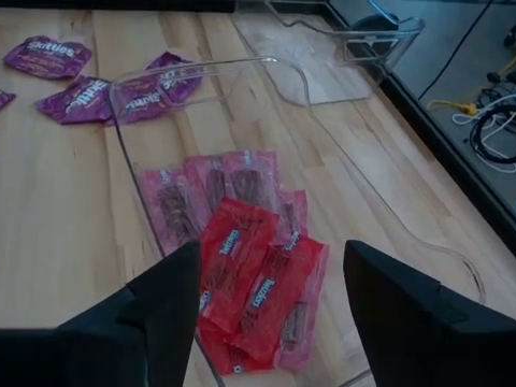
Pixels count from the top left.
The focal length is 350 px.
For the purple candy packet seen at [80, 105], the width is 7 cm.
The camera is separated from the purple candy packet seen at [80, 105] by 38 cm.
